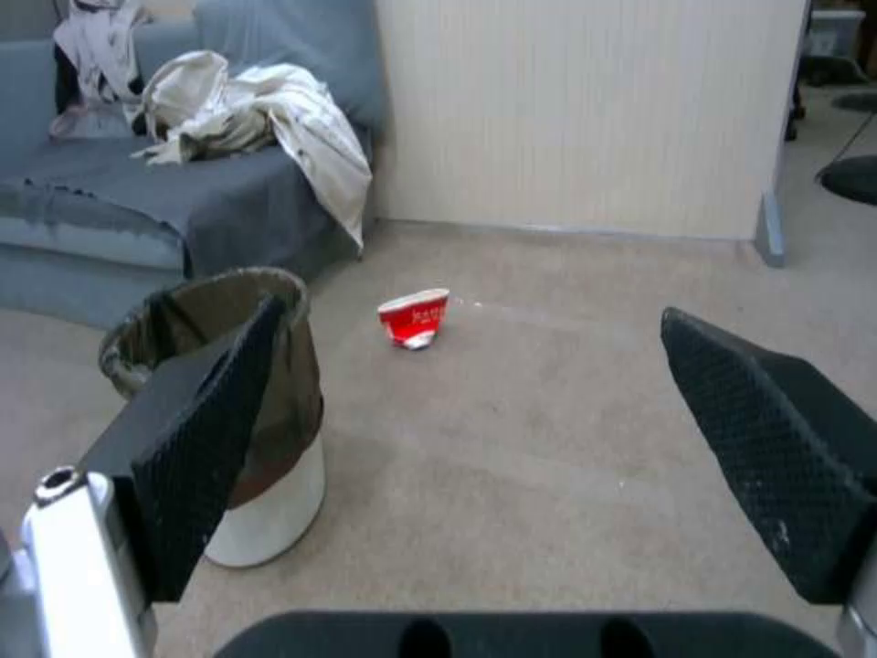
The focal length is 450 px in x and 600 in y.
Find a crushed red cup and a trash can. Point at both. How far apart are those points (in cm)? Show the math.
Crushed red cup: at (412, 318), depth ≈ 96.4 cm
Trash can: at (193, 316), depth ≈ 66.7 cm
Difference across the image ≈ 31.1 cm
Depth difference = 96.4 - 66.7 = 29.7 cm
Distance = √(difference across the image² + depth difference²) = √(31.1² + 29.7²) = 43.0 cm
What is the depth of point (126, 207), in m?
0.931
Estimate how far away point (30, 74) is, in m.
1.603
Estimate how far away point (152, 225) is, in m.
0.906
